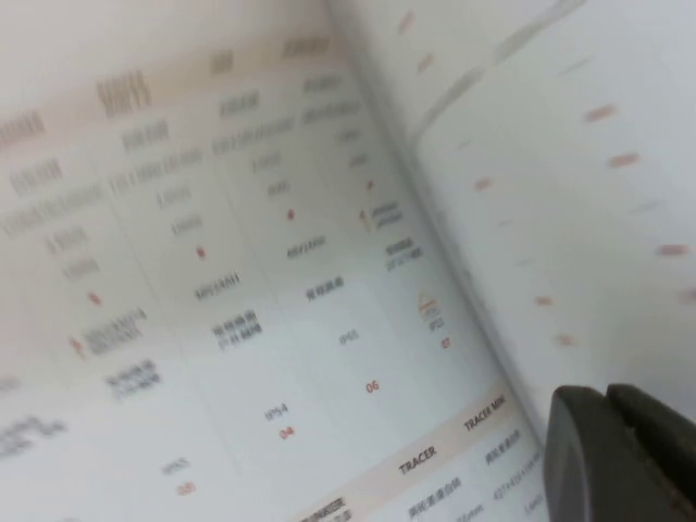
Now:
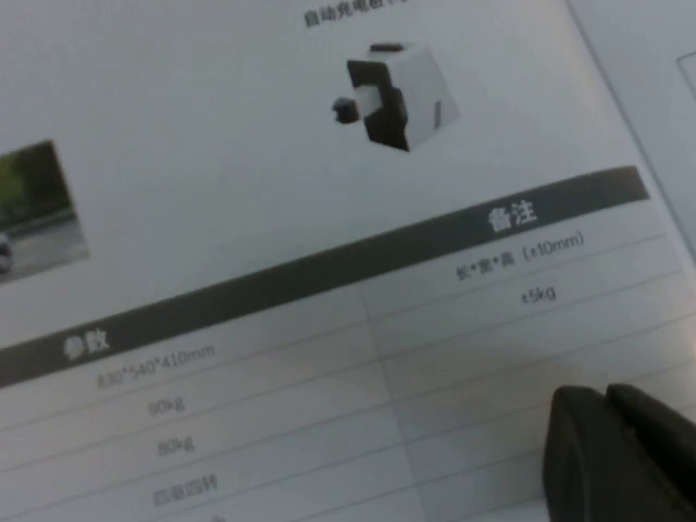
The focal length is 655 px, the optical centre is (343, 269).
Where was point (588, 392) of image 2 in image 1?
on the gripper
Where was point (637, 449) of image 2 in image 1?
on the gripper
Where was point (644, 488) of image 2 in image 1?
on the gripper
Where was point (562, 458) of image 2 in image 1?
on the gripper
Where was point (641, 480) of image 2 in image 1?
on the gripper
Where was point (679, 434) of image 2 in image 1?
on the gripper
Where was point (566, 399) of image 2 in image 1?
on the gripper
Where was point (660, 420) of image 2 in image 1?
on the gripper
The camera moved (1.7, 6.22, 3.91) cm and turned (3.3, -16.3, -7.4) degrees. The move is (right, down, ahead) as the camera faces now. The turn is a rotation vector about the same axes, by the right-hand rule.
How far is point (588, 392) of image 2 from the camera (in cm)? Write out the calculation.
In image 1: it moves with the camera, so can't triangulate
Depth by eye ≈ 10.7 cm
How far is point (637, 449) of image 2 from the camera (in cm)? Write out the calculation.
In image 1: it moves with the camera, so can't triangulate
Depth by eye ≈ 8.8 cm
